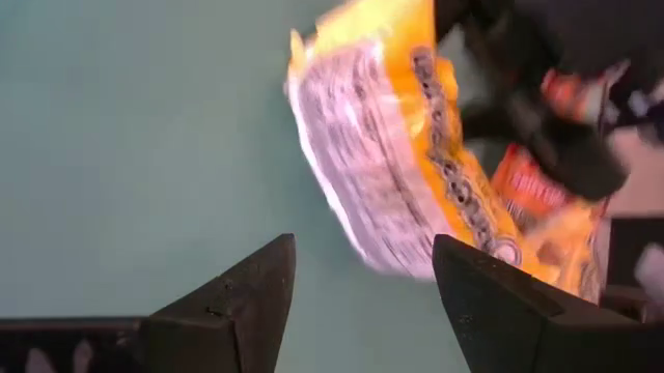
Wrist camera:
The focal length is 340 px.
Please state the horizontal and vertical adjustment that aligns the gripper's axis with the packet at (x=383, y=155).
Shift 0.8 centimeters right and 2.4 centimeters up.
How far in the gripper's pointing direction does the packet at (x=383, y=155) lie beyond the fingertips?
2.9 centimeters more.
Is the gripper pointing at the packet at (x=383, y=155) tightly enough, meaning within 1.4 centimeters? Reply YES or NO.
NO
